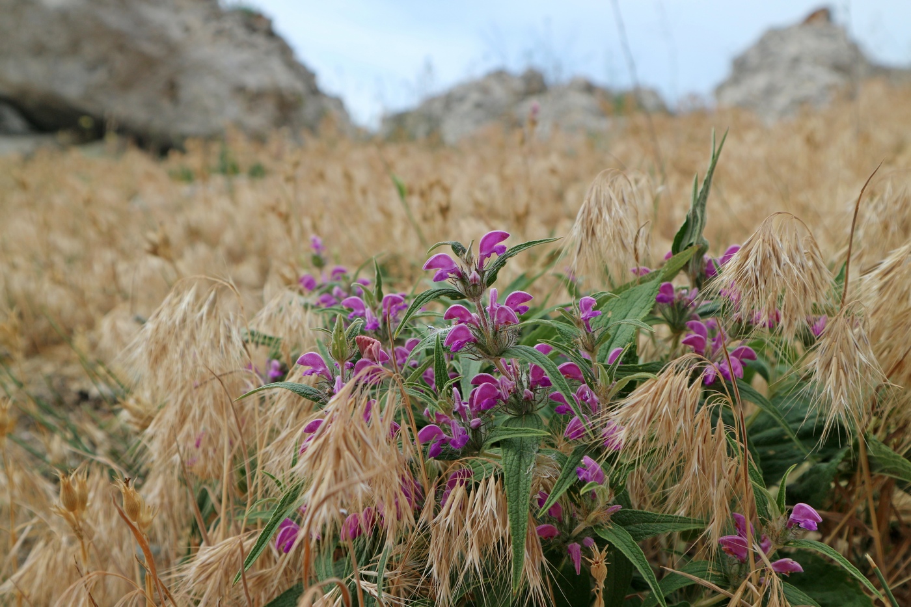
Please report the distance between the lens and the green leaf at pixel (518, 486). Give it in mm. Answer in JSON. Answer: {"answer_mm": 309}
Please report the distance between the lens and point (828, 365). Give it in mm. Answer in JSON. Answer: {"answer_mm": 354}
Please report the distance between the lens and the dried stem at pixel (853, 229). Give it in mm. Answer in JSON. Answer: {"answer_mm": 381}
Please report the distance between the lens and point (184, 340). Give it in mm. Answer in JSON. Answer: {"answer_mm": 412}
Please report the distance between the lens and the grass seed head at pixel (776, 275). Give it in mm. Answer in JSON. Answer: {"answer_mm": 336}
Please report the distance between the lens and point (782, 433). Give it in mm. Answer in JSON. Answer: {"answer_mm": 428}
